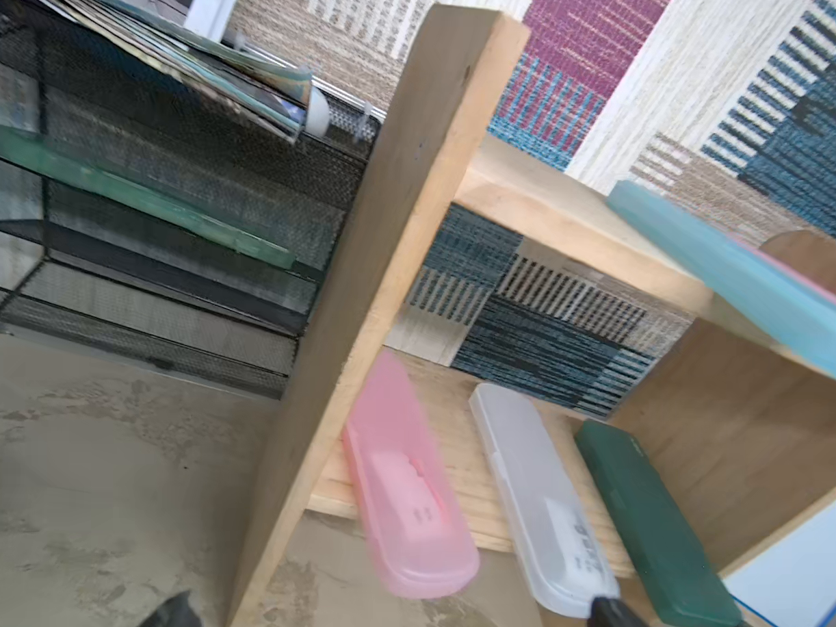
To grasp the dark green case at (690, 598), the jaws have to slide right.
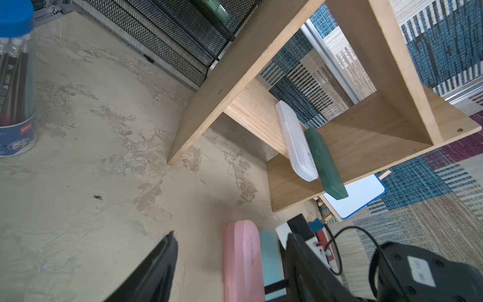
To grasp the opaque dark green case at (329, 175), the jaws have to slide right.
